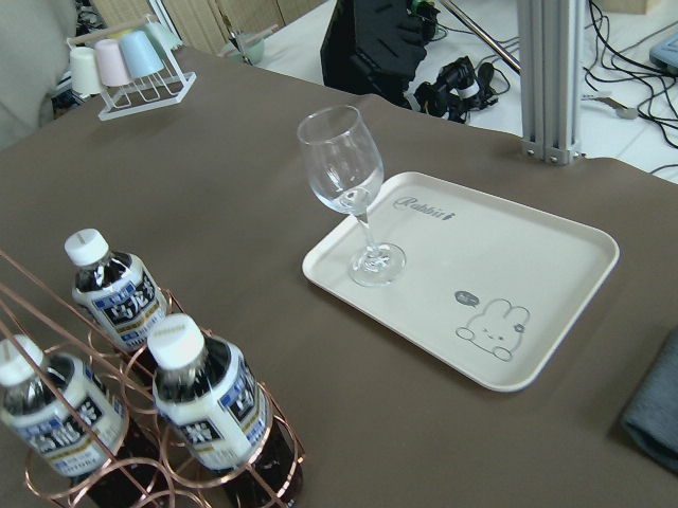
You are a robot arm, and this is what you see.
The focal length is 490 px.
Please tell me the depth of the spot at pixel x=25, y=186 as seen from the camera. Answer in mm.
Around 1049 millimetres.
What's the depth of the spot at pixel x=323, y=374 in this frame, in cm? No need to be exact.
Around 50 centimetres.
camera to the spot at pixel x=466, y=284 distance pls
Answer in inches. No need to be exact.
Around 21 inches.
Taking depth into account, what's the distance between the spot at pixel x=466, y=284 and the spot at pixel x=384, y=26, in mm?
Around 676 millimetres.
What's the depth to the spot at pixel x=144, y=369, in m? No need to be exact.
Around 0.46 metres.
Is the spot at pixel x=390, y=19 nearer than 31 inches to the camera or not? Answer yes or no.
No.
